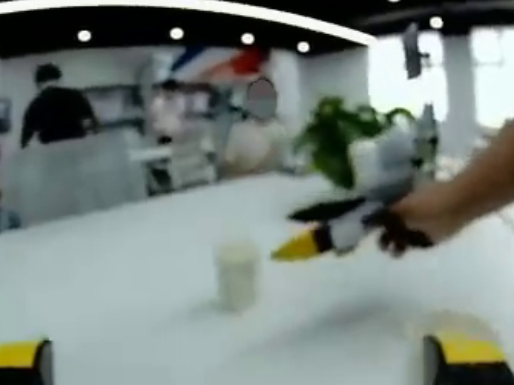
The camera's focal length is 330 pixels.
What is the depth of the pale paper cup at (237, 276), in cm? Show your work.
Real span ≈ 5.5 cm
Edge pixels: (217, 276), (258, 276)
Apparent span = 258 - 217 = 41 px
Depth = focal length × real span / apparent span = 330 × 5.5 / 41 = 44.3 cm
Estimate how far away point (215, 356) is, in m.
0.351
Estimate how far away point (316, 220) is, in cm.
44.9
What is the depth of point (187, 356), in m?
0.352
